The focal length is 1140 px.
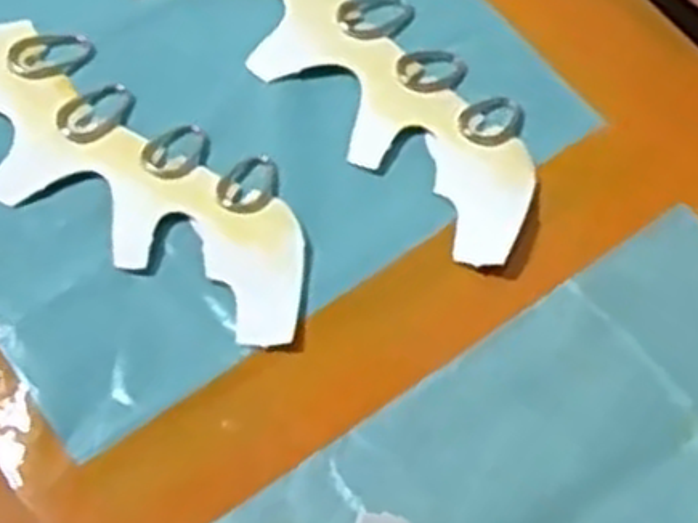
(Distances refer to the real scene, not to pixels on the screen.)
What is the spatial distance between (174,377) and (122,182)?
8.3 cm

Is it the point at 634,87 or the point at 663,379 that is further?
the point at 634,87

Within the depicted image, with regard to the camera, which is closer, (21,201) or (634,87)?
(21,201)

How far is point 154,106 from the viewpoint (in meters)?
0.452

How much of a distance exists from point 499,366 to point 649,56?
0.498 ft

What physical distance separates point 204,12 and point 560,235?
17.1 cm

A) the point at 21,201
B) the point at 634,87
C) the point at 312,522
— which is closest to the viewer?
the point at 312,522

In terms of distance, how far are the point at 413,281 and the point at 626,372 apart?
8.0 cm

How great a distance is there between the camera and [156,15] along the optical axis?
0.474 meters

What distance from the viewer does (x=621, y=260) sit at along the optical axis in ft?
1.419

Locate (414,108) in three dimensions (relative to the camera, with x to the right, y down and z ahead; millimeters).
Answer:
(25, -60, 455)

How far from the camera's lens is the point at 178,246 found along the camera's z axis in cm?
42.0

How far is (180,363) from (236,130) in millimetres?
100

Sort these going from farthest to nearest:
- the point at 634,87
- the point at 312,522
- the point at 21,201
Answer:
the point at 634,87 → the point at 21,201 → the point at 312,522

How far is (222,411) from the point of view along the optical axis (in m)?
0.394

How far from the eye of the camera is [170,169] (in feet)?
1.434

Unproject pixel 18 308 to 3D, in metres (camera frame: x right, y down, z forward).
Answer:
(-0.120, 0.017, 0.407)

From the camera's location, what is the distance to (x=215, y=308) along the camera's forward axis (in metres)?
0.410

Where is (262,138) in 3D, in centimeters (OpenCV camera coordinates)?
(-3.4, -4.8, 44.7)

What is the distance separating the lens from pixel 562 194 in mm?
443

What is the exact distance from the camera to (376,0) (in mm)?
484

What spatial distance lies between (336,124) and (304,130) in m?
0.013
